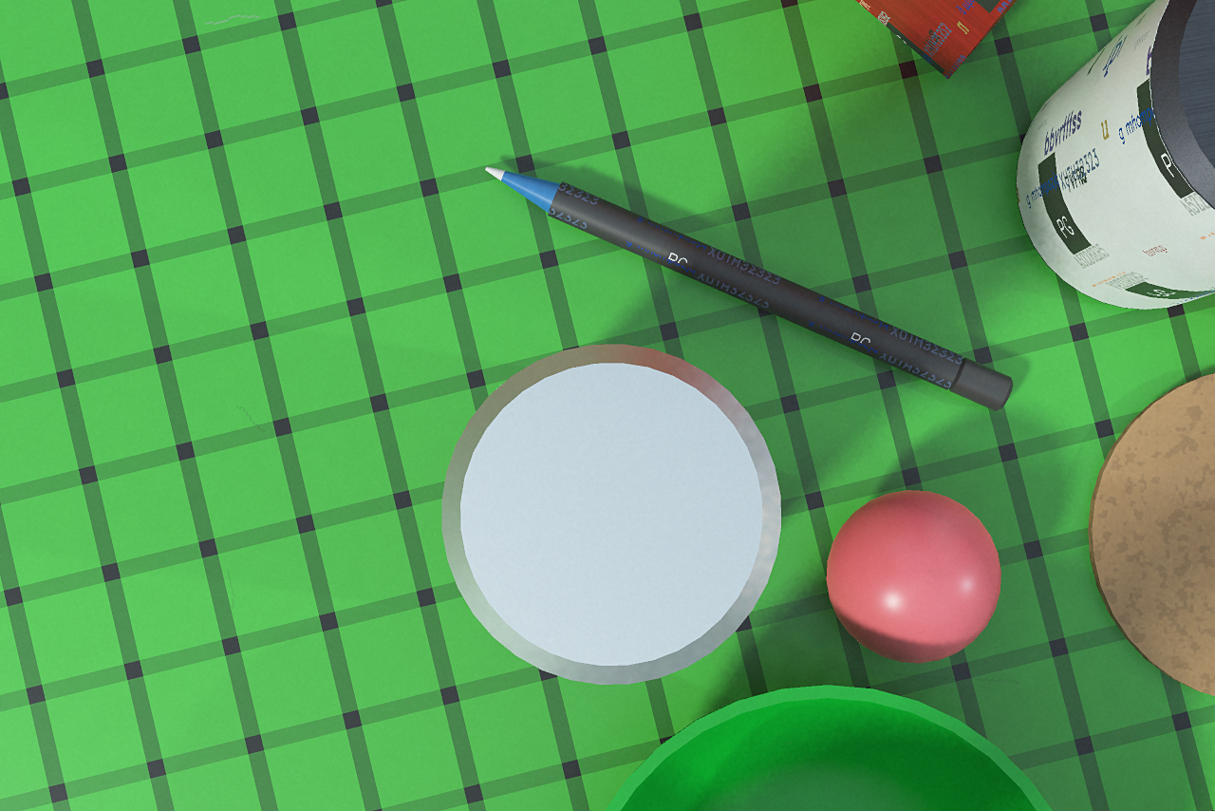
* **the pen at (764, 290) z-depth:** 0.448 m.
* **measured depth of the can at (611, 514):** 0.333 m.
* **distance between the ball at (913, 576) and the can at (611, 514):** 0.108 m.
